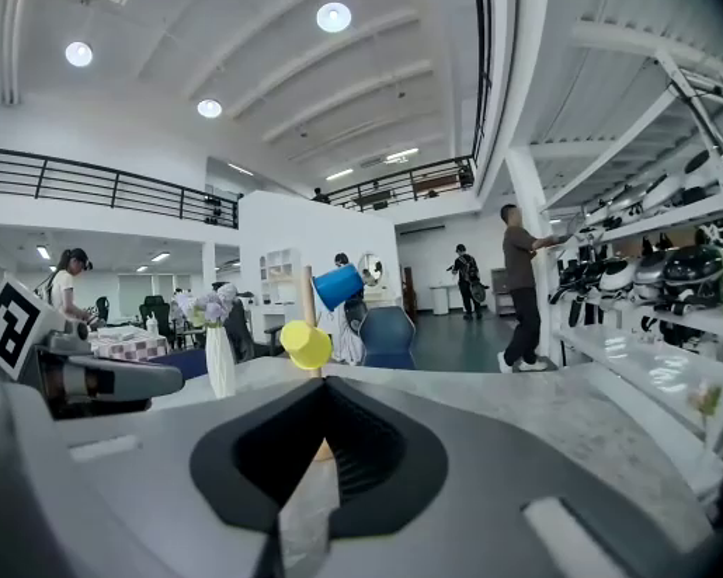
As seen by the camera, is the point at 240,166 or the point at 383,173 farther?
the point at 383,173

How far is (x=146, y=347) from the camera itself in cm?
107.8

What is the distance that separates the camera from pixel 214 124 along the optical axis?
13.527 ft

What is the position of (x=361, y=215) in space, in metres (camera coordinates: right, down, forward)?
(0.019, -1.340, 3.741)

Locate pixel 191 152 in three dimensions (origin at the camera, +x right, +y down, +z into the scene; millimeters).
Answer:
(-4207, -3466, 3702)

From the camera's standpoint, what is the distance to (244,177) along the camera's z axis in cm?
583.8

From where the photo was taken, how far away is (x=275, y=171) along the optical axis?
6.34 metres

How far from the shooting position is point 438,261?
5.44 metres

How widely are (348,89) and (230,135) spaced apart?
3.72 m

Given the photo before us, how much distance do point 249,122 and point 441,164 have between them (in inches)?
228.13

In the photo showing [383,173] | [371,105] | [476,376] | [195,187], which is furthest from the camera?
[383,173]

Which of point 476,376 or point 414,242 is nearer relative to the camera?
point 476,376

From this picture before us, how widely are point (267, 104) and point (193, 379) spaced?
22.991ft

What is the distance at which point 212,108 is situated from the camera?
9.428ft

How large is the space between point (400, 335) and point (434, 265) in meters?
4.21

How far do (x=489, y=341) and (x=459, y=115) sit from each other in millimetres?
5318

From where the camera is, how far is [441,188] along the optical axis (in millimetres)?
4801

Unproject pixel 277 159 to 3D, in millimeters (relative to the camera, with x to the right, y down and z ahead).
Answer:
(-2905, -4645, 6388)

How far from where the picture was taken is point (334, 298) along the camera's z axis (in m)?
0.36

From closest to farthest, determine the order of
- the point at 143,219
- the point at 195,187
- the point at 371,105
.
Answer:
the point at 143,219 < the point at 195,187 < the point at 371,105

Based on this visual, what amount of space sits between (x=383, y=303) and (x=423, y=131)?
6562mm

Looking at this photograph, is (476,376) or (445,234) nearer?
(476,376)

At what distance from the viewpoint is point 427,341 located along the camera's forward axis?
136.77 inches
